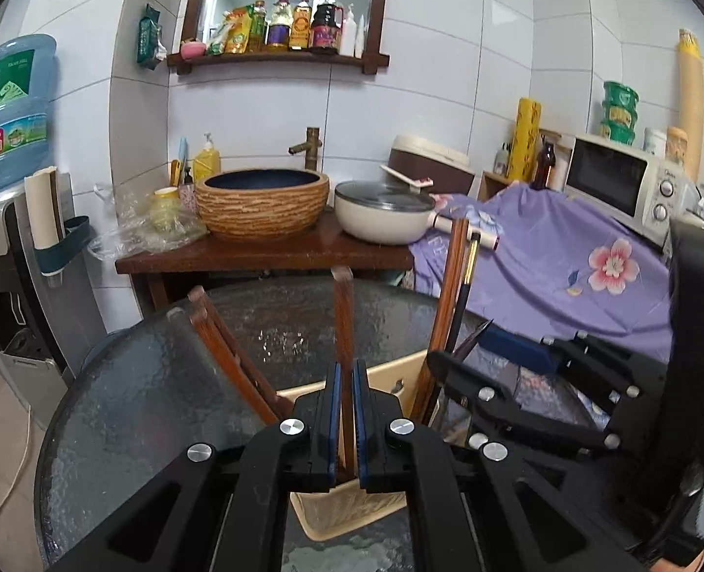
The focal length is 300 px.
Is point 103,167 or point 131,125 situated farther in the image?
point 131,125

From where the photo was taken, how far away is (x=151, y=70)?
0.597 metres

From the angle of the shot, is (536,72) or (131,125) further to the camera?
(536,72)

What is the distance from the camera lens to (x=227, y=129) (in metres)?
0.906

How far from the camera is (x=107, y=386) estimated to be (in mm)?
301

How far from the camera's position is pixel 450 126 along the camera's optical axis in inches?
41.38

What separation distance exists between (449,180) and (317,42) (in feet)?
2.075

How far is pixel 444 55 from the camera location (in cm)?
88.6

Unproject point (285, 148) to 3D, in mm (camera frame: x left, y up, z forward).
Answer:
(240, 500, 990)

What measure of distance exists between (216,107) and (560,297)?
1.237 metres

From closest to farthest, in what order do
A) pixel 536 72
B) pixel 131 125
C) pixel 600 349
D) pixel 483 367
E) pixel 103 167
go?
pixel 600 349, pixel 483 367, pixel 103 167, pixel 131 125, pixel 536 72

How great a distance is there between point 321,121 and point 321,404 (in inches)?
42.67

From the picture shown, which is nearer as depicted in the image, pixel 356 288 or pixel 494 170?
pixel 356 288

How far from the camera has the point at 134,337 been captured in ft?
1.303

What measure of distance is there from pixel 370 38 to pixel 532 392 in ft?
3.743

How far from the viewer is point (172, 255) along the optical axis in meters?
0.655

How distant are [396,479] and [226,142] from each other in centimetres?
113.4

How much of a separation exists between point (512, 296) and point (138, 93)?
1.210m

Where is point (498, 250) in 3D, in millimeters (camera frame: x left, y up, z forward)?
(-391, 96, 732)

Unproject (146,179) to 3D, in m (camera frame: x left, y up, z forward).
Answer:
(0.654, 0.346, 0.752)

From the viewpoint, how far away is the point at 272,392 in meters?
0.142

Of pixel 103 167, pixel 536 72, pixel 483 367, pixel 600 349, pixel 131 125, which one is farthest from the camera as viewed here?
pixel 536 72

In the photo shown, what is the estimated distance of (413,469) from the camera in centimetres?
6.3
